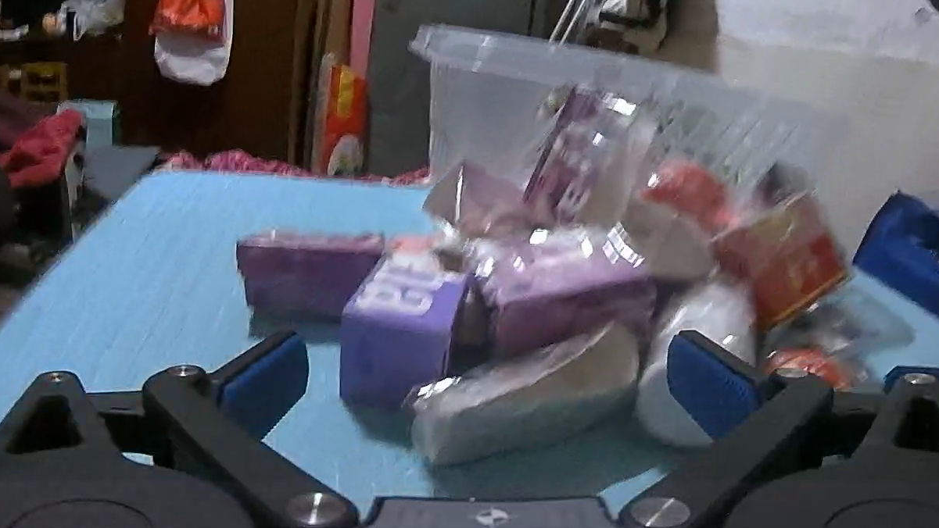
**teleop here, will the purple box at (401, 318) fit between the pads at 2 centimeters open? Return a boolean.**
False

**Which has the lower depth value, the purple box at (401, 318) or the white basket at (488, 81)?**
The purple box

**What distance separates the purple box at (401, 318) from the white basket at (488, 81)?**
5.5 inches

